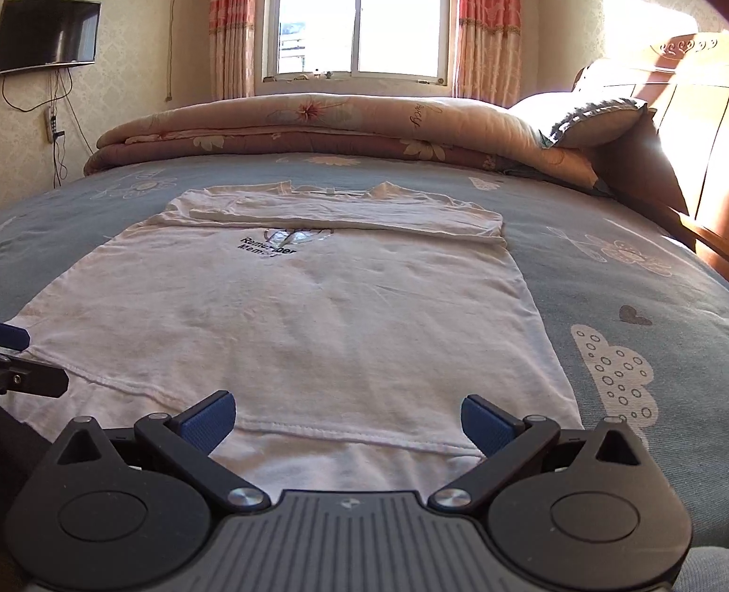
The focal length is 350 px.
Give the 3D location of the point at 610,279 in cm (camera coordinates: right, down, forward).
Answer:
(28.6, -2.3, 33.4)

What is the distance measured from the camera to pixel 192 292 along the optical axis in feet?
0.865

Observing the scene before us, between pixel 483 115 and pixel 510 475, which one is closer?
pixel 510 475

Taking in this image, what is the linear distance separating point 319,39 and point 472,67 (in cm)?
120.5

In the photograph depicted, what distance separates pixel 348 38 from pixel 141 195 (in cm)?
242.9

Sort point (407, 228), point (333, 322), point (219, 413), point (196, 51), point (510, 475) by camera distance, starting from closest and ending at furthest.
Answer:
point (510, 475) → point (219, 413) → point (333, 322) → point (407, 228) → point (196, 51)

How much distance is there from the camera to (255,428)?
0.157 metres

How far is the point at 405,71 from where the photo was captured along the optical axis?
2.272 m

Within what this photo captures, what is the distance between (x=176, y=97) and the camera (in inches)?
85.21

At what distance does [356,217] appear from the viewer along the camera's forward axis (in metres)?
0.425

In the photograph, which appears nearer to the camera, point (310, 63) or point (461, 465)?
point (461, 465)

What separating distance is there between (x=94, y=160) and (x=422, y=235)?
1527 millimetres

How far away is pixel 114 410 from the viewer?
15.2 centimetres

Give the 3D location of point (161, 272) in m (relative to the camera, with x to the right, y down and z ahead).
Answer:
(-0.192, -0.024, 0.294)

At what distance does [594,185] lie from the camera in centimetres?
88.5

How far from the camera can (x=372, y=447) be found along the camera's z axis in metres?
0.152

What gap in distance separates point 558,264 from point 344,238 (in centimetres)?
24.4

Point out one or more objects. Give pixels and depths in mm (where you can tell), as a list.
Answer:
- pillow (593, 120): 787 mm
- window (356, 33)
- television (46, 36)
